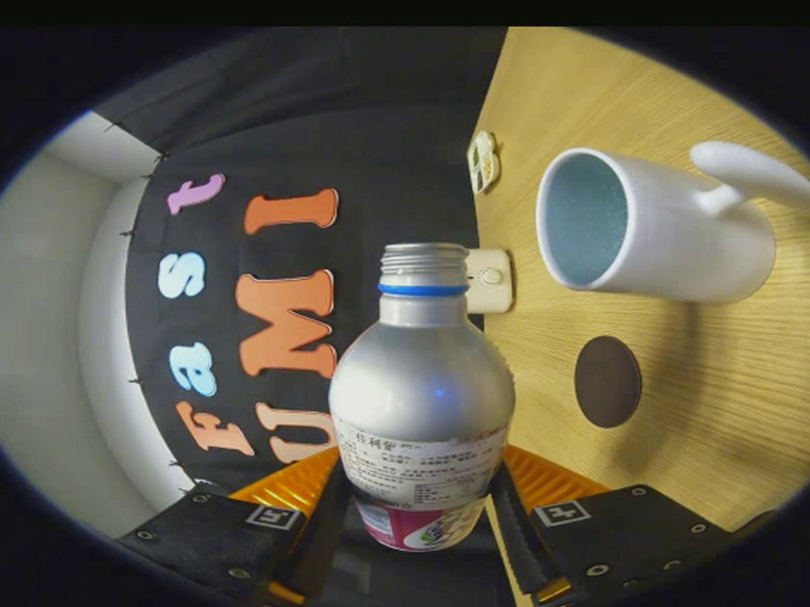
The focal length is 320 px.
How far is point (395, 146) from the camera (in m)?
0.70
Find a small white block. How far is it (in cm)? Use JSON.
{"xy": [490, 280], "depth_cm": 43.2}
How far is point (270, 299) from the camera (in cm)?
80.5
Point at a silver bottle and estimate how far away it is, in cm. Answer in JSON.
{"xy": [420, 390], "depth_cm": 8.6}
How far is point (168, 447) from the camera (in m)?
0.93
